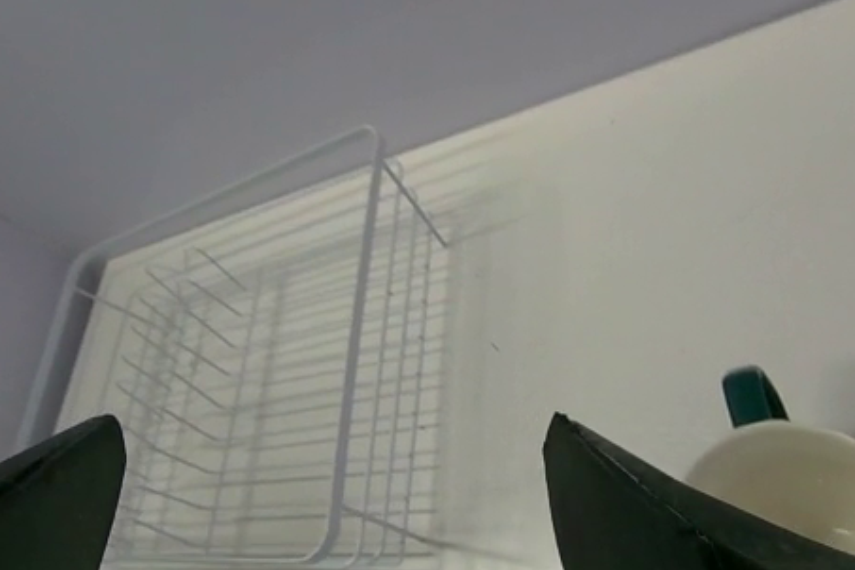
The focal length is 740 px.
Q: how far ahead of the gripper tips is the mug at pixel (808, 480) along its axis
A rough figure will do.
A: The mug at pixel (808, 480) is 3 inches ahead.
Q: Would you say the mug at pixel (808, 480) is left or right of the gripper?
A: Easy: right.
